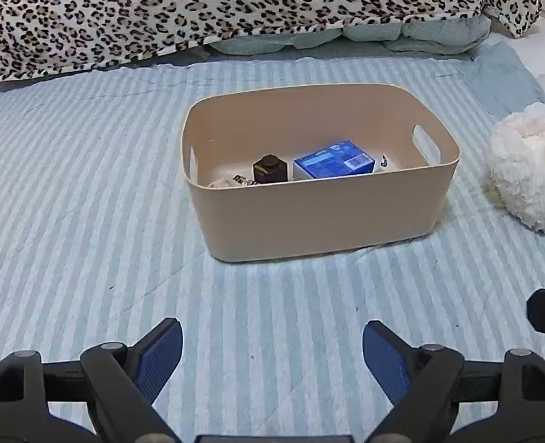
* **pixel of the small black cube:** (269, 167)
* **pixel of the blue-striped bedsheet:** (4, 229)
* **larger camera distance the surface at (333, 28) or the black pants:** Not in frame.
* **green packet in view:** N.
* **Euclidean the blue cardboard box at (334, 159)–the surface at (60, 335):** 40 cm.
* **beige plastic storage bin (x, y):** (322, 224)
